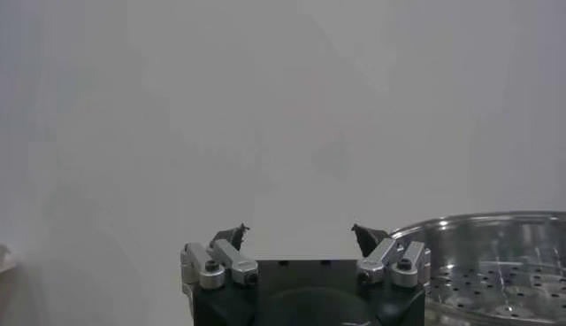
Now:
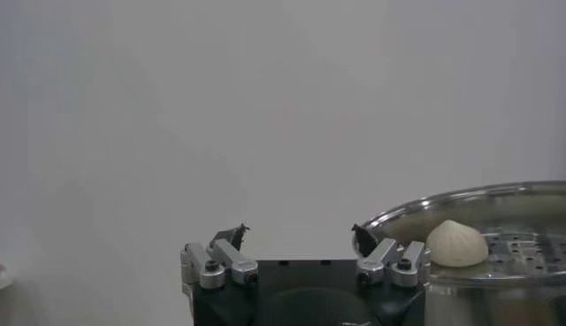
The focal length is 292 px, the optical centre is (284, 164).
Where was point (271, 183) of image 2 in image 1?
[281, 188]
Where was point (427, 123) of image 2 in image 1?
[448, 139]
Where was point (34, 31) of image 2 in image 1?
[59, 16]
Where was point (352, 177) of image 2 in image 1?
[365, 189]
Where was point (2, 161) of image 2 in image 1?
[15, 143]
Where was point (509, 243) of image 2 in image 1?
[531, 275]
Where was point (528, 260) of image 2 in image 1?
[553, 296]
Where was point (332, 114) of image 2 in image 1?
[351, 122]
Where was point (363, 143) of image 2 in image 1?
[379, 155]
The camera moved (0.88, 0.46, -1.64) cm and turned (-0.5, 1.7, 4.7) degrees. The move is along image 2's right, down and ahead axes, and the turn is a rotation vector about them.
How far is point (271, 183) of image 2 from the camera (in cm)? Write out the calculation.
In image 1: (281, 188)
Lens distortion: small
Without the rotation = (281, 188) rotated by (0.5, -1.7, -4.7) degrees = (274, 186)
Disparity in x = 274 − 271 = 3 px, too small to triangulate
Estimated depth ≈ 62.0 cm
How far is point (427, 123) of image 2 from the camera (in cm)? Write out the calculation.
In image 1: (448, 139)
Lens distortion: small
Without the rotation = (448, 139) rotated by (0.5, -1.7, -4.7) degrees = (434, 124)
Disparity in x = 434 − 427 = 7 px, too small to triangulate
Estimated depth ≈ 64.9 cm
